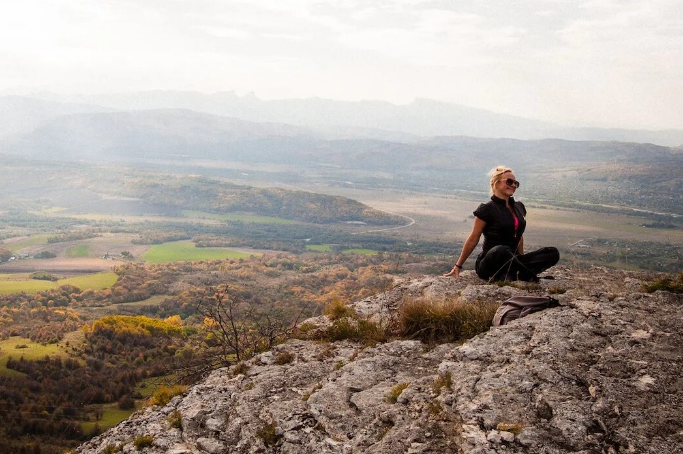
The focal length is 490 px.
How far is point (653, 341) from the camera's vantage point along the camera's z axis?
5.87m

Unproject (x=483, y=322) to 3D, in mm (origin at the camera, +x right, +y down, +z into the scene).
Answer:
(2119, 1442, 7546)

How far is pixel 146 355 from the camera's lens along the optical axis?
3457 centimetres

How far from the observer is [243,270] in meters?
78.4

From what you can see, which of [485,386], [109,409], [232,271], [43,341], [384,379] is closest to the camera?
[485,386]

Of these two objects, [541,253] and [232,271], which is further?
[232,271]

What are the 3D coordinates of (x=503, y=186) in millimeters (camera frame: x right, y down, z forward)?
(2860, -717, 8769)

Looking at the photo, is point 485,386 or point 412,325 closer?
point 485,386

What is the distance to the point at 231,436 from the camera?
6365mm

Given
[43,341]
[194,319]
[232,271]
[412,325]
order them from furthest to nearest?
[232,271], [194,319], [43,341], [412,325]

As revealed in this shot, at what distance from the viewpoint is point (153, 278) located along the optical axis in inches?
2941

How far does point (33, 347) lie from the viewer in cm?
3852

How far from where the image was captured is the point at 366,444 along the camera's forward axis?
17.8ft

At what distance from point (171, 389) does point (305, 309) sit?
315 centimetres

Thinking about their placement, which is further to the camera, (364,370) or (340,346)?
(340,346)

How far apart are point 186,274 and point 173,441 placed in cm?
7460

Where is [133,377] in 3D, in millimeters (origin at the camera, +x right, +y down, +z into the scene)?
(-13081, 9397, 30171)

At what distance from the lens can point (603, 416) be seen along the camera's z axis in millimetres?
4799

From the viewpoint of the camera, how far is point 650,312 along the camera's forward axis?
663 cm

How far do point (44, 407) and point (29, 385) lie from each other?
530 centimetres

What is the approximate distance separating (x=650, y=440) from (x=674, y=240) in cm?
9076

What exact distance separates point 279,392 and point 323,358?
44.7 inches

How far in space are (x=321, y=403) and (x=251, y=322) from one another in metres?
5.72
